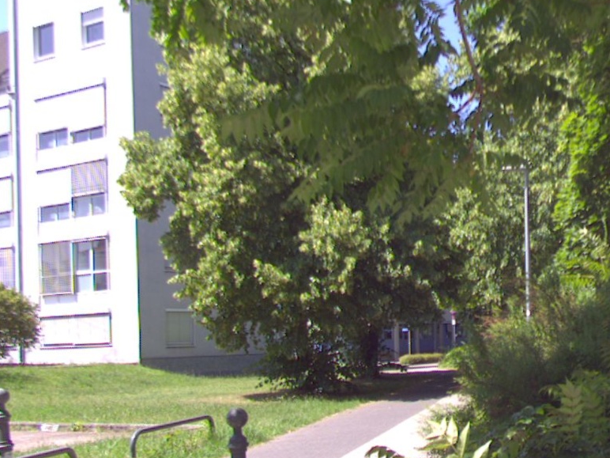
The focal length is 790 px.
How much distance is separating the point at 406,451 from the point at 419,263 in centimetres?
971

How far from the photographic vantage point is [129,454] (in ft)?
29.0

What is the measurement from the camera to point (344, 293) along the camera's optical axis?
1673 cm

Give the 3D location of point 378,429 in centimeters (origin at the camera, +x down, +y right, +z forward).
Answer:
(297, 111, 1191)

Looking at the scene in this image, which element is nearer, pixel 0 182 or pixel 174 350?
pixel 174 350

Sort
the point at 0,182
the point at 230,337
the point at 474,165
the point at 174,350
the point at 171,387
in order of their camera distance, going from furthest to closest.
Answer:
the point at 0,182 → the point at 174,350 → the point at 171,387 → the point at 230,337 → the point at 474,165

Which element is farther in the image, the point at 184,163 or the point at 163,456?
the point at 184,163

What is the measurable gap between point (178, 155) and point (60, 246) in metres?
17.6

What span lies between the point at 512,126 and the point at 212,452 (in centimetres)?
717

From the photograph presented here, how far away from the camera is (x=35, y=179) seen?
3774 cm

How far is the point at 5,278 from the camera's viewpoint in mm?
38496

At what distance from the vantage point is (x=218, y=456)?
9849 mm

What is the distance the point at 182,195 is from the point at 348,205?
396 centimetres

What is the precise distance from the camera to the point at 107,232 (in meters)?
34.9

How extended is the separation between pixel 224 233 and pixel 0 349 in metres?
18.6

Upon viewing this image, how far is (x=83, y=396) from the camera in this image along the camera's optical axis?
23.8m

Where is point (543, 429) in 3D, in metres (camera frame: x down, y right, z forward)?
(1.27, 1.54, 4.89)

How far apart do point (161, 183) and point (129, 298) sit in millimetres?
15026

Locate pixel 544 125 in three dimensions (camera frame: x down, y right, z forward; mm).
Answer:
(-512, 1193, 3873)

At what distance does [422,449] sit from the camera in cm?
949

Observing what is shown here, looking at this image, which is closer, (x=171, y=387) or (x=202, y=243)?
(x=202, y=243)

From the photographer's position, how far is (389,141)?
4.47 metres

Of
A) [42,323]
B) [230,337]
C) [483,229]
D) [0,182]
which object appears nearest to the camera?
[483,229]
